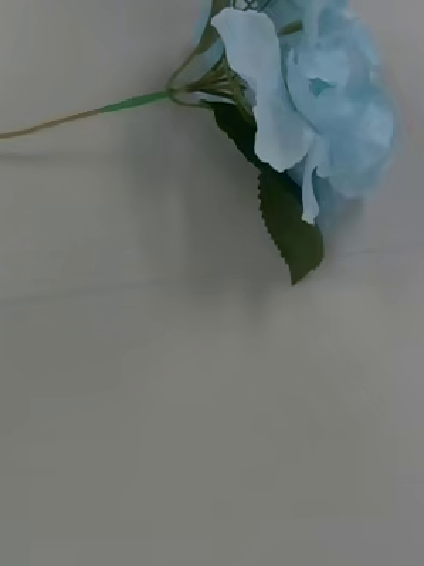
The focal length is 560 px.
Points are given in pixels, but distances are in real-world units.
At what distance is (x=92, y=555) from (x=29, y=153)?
0.24m

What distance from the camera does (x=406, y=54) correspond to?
0.35 metres

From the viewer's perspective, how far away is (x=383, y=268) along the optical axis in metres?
0.30

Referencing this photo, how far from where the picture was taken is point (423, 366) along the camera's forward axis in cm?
28.3

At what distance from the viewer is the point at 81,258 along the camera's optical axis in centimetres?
32.5

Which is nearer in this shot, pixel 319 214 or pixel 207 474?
pixel 207 474

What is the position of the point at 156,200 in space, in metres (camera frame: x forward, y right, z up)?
(0.333, -0.033, 0.048)

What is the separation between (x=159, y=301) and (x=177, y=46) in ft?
0.56

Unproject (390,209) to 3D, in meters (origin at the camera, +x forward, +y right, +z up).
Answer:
(0.315, 0.097, 0.040)

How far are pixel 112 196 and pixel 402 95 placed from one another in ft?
0.58

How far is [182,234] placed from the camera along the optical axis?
0.32 metres

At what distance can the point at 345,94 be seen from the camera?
0.25m

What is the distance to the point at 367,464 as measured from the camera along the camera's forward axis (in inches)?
10.61

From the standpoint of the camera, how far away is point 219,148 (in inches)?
13.42

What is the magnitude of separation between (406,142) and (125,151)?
163mm

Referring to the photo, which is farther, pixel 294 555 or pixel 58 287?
pixel 58 287

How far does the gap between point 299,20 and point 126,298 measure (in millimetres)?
160

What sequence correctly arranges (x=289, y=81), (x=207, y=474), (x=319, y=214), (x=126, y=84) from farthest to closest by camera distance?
1. (x=126, y=84)
2. (x=319, y=214)
3. (x=207, y=474)
4. (x=289, y=81)

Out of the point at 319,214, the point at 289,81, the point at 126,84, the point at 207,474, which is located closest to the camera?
the point at 289,81

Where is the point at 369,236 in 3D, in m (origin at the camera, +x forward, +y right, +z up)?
(0.311, 0.085, 0.025)

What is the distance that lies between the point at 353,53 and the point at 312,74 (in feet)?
0.08

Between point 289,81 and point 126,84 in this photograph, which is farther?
point 126,84

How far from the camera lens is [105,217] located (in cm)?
33.3
